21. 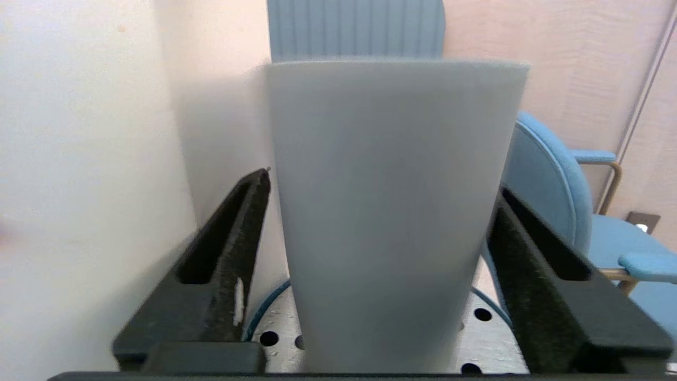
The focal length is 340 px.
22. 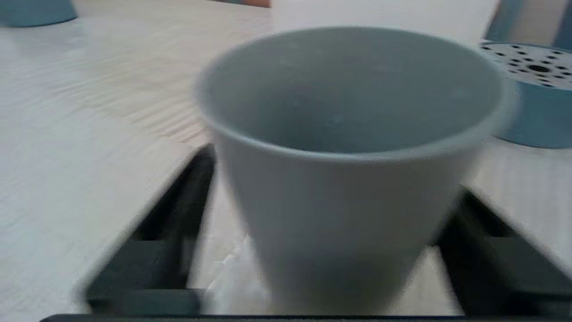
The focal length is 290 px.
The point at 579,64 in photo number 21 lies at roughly 1.04 metres from the camera.
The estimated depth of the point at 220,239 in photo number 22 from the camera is 0.19 metres.
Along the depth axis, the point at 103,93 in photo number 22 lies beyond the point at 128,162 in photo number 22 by 0.12 metres.
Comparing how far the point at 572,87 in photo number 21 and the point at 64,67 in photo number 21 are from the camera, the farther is the point at 572,87 in photo number 21.
